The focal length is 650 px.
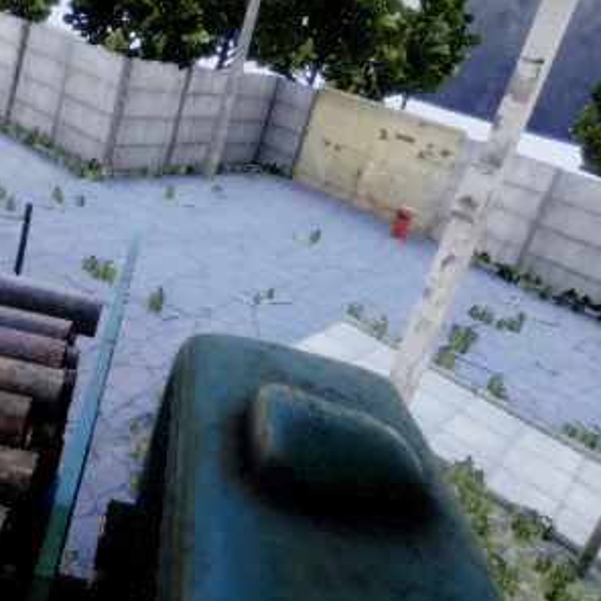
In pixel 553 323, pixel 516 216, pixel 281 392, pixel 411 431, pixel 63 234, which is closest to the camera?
pixel 281 392

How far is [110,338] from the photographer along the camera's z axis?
3.28 m

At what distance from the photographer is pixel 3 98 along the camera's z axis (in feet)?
71.4

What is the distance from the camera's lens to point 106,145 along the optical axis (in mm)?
19421

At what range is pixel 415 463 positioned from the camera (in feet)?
13.7

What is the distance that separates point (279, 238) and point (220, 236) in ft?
6.85

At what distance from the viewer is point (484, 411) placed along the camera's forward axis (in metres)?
14.0

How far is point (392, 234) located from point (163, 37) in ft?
33.5

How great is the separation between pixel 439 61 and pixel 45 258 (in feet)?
93.2

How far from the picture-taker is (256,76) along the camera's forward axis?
79.6ft

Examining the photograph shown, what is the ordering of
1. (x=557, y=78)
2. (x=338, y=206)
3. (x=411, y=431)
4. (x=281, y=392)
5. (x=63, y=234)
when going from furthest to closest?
1. (x=557, y=78)
2. (x=338, y=206)
3. (x=63, y=234)
4. (x=411, y=431)
5. (x=281, y=392)

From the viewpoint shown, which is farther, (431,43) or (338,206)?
(431,43)

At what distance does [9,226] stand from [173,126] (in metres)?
8.97

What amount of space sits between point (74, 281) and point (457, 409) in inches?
308

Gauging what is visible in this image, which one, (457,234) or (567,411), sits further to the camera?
(567,411)

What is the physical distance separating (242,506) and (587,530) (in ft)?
30.9

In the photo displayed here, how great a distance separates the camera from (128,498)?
8496 millimetres

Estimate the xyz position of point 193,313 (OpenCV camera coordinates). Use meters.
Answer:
(-2.23, 0.21, 13.36)

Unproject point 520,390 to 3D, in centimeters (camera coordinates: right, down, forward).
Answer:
(436, 168, 1535)

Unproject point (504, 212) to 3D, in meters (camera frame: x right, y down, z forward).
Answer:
(6.35, -3.08, 22.71)

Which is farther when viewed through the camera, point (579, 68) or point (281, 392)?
point (579, 68)

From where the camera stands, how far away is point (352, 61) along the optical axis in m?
28.5

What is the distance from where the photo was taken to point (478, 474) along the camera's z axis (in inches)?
436
